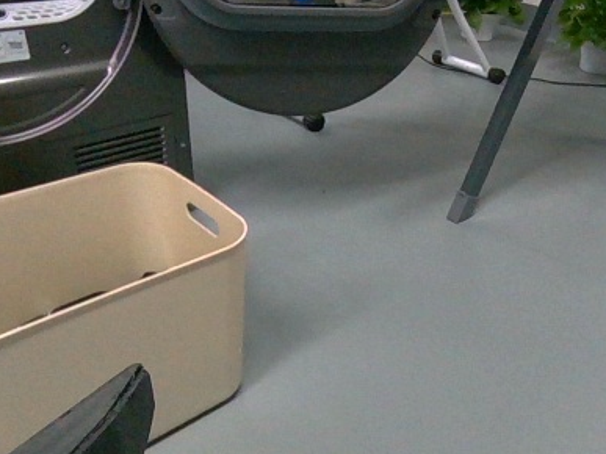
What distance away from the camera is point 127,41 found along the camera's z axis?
97.5cm

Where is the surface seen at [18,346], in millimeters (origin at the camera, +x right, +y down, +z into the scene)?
(-245, 104, 546)

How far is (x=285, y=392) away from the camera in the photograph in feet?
2.685

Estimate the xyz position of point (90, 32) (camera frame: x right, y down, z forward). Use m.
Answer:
(-0.307, -0.280, 0.946)

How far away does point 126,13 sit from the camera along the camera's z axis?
38.00 inches

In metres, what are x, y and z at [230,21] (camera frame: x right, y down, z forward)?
(-0.103, -0.298, 0.940)

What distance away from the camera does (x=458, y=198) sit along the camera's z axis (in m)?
1.295

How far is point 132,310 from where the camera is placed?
2.001 feet

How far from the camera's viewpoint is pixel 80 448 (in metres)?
0.078

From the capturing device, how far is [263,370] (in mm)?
857

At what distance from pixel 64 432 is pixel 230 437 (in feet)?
2.319

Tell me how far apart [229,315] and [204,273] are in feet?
0.227

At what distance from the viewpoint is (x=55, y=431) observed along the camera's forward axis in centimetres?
7.9

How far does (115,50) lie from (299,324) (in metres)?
0.496

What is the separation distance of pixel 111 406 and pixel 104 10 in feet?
3.152

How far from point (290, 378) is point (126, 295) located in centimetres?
32.0

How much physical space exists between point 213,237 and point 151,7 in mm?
381

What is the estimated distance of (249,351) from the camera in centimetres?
89.3
